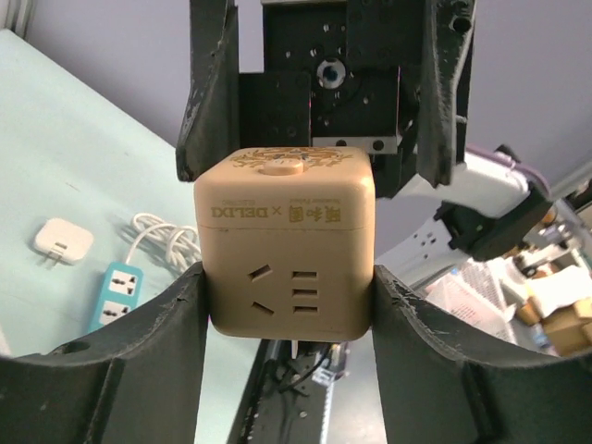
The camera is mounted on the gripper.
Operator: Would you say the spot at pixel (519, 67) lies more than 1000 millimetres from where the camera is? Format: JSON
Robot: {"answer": false}
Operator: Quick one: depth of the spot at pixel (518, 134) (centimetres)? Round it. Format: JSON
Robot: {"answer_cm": 76}
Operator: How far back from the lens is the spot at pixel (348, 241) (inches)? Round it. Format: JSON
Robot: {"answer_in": 5}
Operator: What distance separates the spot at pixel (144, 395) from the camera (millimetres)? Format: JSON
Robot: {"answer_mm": 69}
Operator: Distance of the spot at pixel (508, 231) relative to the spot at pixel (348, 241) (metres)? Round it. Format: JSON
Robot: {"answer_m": 0.42}
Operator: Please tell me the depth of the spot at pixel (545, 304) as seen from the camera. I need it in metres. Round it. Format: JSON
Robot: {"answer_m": 3.35}
